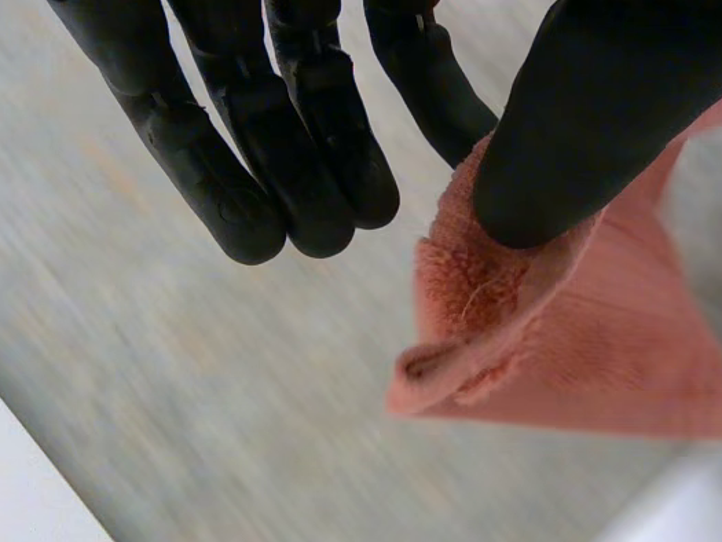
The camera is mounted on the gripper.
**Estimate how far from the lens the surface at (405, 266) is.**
Roughly 54.3 centimeters from the viewpoint.

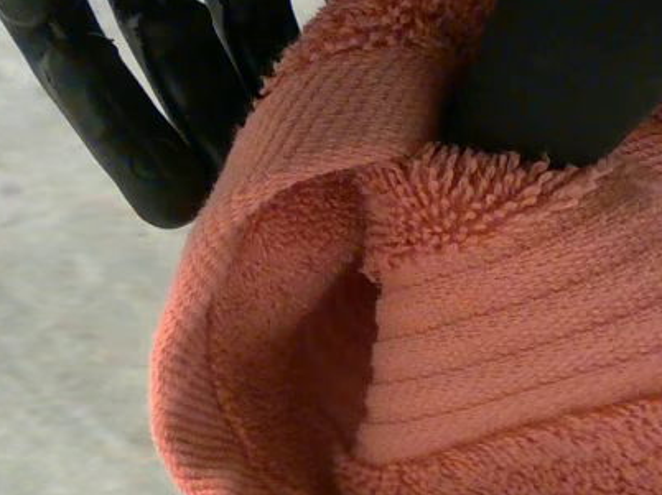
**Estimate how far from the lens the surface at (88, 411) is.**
Roughly 57.7 centimeters from the viewpoint.

